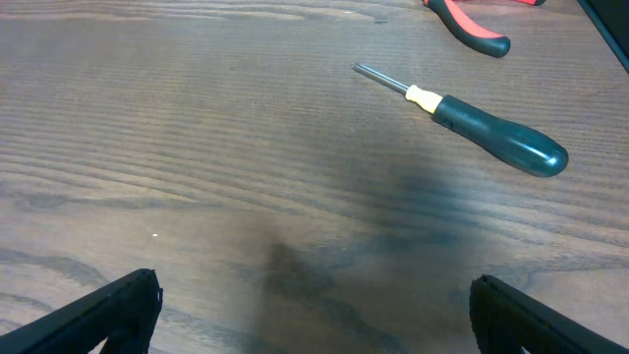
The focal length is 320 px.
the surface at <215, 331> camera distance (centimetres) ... 16.9
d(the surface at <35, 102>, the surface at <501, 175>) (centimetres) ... 37.1
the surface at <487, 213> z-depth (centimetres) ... 17.9
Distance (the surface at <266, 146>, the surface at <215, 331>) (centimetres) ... 11.8
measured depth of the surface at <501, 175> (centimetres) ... 18.8
